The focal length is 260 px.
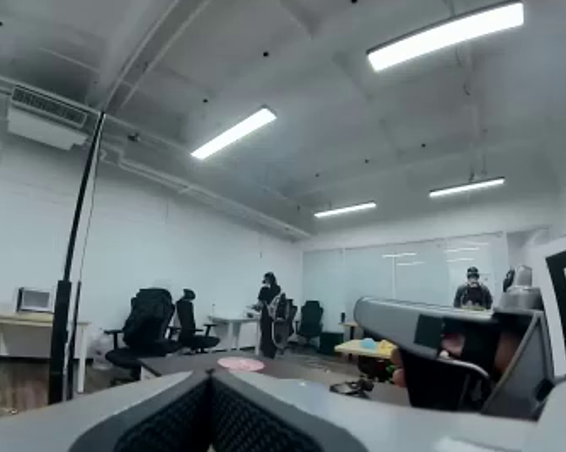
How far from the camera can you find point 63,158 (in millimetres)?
2585

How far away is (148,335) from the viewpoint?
2292 mm

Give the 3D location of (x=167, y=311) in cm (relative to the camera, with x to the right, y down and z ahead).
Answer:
(-118.2, 90.7, 239.5)

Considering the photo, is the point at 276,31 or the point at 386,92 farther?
the point at 386,92

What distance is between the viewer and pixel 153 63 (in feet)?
7.089

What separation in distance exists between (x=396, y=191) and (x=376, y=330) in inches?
245.70

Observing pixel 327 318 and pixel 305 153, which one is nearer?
pixel 305 153

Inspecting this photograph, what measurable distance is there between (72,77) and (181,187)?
7.052 ft

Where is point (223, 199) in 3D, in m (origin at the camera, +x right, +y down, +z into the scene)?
(-0.986, -0.457, 4.249)

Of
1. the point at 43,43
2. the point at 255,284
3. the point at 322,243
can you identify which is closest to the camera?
the point at 43,43

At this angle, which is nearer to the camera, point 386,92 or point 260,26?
point 260,26

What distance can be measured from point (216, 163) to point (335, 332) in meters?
4.309

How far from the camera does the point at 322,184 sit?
576.2cm

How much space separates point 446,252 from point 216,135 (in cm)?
477.1

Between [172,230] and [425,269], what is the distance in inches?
190.71

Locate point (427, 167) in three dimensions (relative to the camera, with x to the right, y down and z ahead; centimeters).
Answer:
(304.3, -122.6, 530.9)

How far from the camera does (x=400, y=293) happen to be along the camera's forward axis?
202.42 inches

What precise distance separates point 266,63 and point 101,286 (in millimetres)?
3529

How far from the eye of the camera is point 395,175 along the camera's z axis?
18.500 ft

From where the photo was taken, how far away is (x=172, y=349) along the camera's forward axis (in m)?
2.673

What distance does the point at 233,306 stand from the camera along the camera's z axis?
4.701 metres

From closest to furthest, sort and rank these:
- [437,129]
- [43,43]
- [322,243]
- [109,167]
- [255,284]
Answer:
[43,43]
[109,167]
[437,129]
[255,284]
[322,243]

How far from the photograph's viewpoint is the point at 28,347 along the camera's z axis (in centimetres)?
184.0
